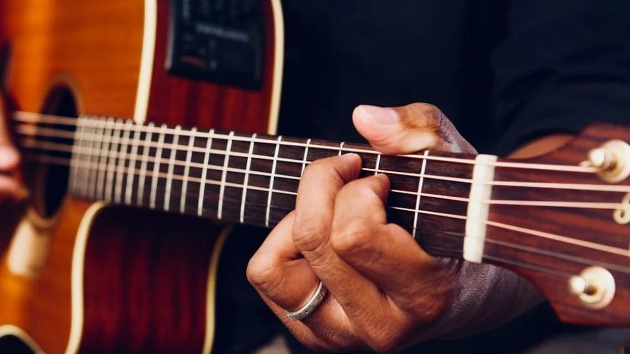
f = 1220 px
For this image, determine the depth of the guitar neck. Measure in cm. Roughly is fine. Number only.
101
